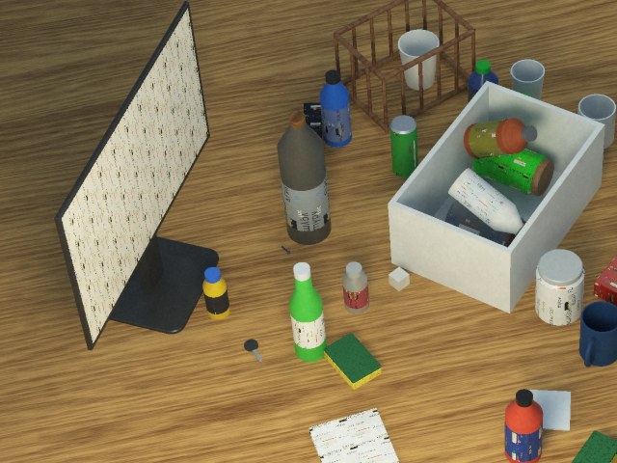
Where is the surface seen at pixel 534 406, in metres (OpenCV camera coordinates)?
(0.388, 0.300, 3.199)

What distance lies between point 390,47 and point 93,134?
660 millimetres

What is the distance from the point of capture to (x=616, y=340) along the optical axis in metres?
3.378

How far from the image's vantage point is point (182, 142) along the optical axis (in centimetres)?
356.1

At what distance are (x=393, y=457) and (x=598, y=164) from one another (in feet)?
2.495

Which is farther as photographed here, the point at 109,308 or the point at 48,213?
the point at 48,213

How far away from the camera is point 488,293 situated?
3.514 m

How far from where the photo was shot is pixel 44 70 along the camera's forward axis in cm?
407.2

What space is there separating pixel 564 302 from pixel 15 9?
1518 millimetres

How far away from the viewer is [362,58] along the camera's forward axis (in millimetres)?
3794

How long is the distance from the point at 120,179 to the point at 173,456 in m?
0.506

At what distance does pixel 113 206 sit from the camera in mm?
3303

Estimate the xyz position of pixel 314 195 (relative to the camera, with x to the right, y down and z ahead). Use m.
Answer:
(0.012, -0.069, 3.574)

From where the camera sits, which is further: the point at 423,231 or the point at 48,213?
the point at 48,213

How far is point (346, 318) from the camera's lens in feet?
11.610

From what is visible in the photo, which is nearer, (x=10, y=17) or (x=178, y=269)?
(x=178, y=269)

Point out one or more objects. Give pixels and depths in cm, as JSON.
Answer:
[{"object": "bottle", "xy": [523, 428], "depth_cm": 319.9}]

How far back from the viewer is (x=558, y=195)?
3.510 m
